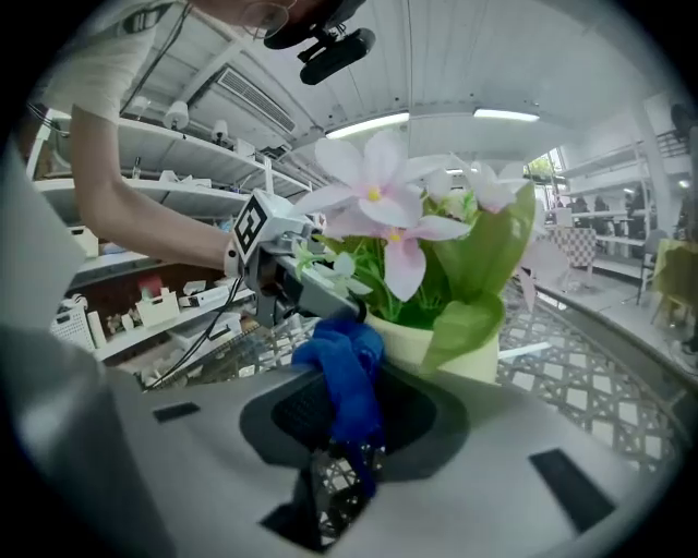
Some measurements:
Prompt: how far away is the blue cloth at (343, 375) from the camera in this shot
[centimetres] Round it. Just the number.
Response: 8

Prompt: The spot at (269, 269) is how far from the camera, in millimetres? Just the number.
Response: 156

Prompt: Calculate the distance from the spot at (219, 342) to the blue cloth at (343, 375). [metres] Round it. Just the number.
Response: 1.15

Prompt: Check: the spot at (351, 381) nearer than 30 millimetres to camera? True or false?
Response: False.

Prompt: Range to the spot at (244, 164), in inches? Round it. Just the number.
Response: 50

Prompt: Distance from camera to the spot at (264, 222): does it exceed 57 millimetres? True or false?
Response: True.

